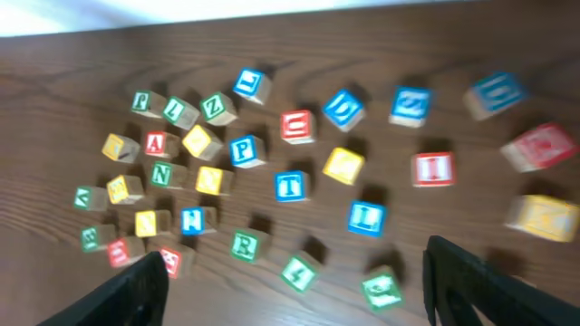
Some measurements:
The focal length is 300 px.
If a robot used the green-framed cube near (218,109)'s position as its estimate of where the yellow block near (345,162) is, which way would that estimate be off in the image, right or left? Left
If the green-edged cube near (379,286) tows the green-framed cube near (218,109) behind it, which way is the pair heading in the image, left or right? Right
In pixel coordinates where y counts downward from the top row, which of the green-edged cube near (379,286) or the yellow block near (345,162) has the larger y value? The green-edged cube
With y growing downward, would a filter keeping objects whose y is smaller than the y of the yellow block near (345,162) keep the green-framed cube near (218,109)? Yes
If the photo were rotated 90 degrees clockwise, which would be further left: the green-framed cube near (218,109) or the green-edged cube near (379,286)? The green-edged cube
